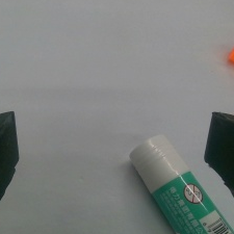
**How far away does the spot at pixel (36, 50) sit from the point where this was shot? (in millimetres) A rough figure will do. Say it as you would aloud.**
One hundred ninety-six millimetres.

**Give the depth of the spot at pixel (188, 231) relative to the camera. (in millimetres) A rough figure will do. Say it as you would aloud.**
One hundred sixteen millimetres.

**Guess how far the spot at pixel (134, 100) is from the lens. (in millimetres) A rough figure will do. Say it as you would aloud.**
One hundred eighty-three millimetres.

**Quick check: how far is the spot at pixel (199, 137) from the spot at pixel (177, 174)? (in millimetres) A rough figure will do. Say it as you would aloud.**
Fifty-seven millimetres.

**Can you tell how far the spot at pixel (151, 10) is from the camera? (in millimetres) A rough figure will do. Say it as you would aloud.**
Two hundred sixty-four millimetres.

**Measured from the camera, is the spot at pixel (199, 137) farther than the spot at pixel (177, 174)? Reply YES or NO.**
YES.

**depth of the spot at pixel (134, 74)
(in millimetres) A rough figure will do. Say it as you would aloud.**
Two hundred millimetres.

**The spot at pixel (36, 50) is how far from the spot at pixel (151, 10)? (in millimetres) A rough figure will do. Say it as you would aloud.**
One hundred forty-three millimetres.

